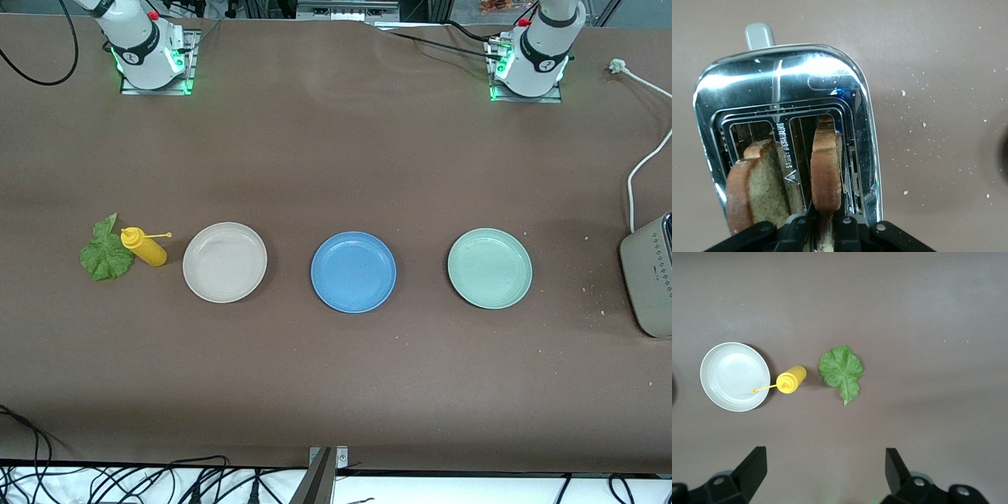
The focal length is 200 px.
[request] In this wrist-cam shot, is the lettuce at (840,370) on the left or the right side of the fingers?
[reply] Right.
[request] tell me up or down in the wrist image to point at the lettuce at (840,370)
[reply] Up.
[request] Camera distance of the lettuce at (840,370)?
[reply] About 56.8 cm.
